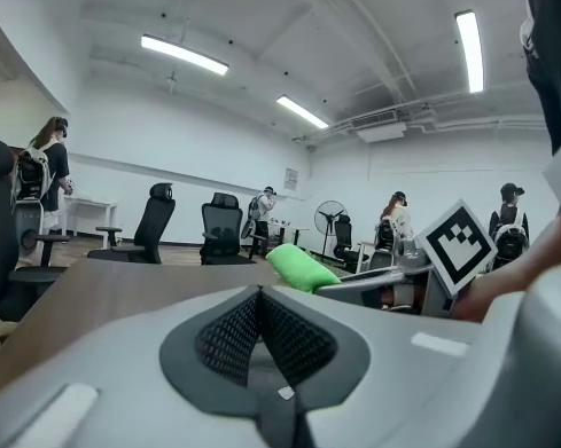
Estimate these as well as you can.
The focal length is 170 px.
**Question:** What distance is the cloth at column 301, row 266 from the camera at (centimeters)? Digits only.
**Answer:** 21.4

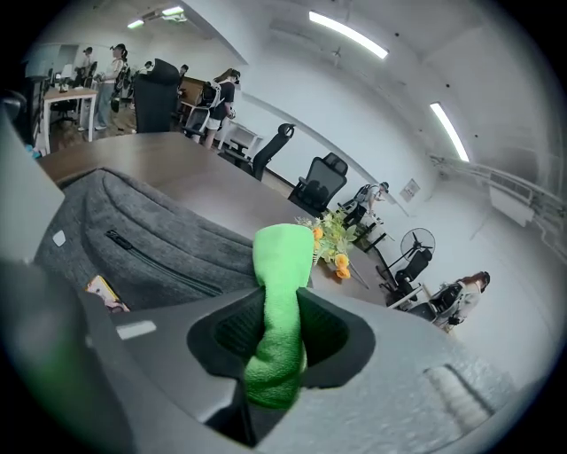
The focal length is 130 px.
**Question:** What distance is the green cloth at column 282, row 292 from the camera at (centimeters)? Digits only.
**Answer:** 9.1

